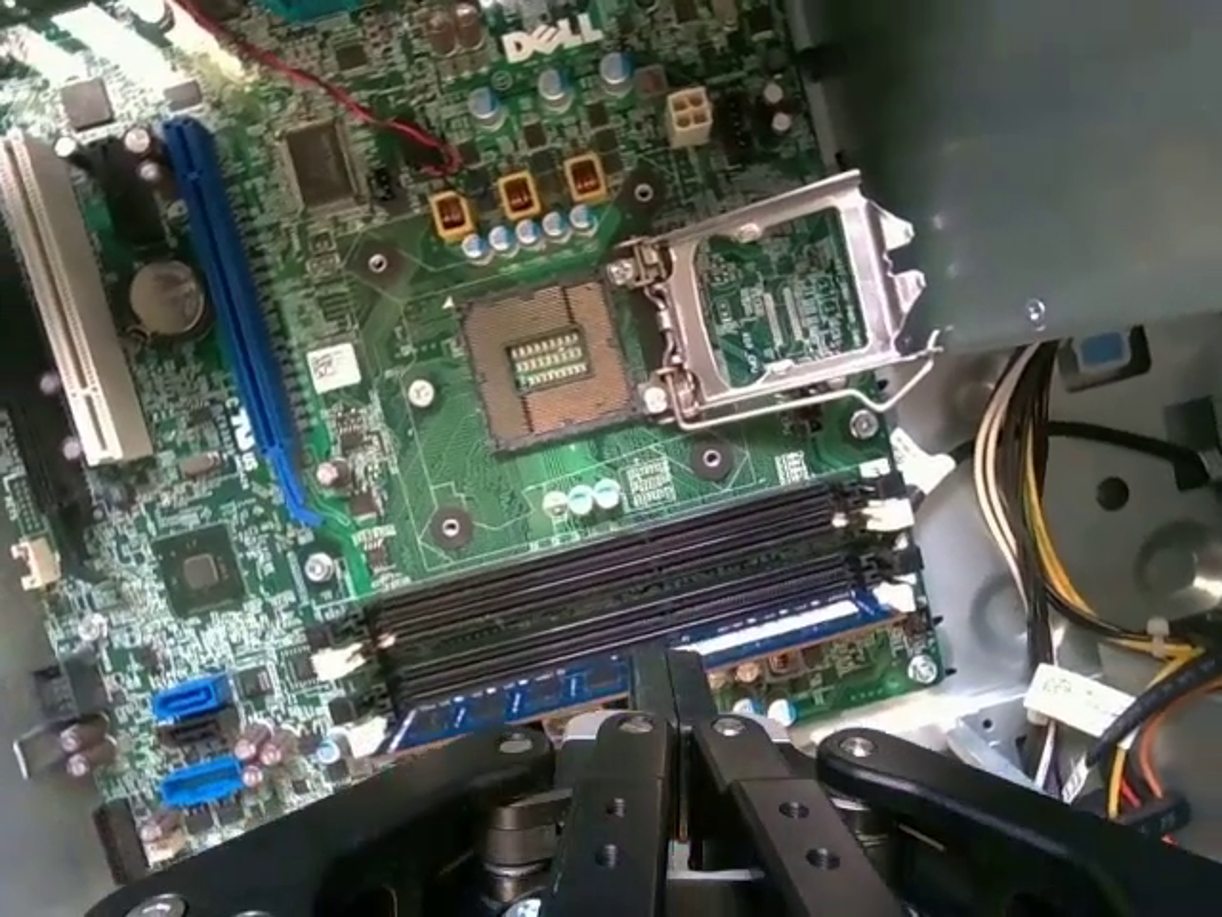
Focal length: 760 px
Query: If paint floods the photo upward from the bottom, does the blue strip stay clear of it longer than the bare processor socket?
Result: no
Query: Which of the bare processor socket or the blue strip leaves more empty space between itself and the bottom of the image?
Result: the bare processor socket
